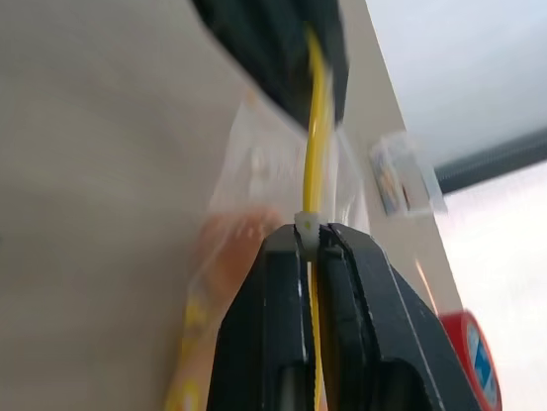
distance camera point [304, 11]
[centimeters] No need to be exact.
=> 9cm
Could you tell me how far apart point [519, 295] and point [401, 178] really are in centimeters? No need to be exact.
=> 40cm
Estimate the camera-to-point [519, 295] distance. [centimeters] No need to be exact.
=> 70cm
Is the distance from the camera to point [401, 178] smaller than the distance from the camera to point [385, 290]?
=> nope
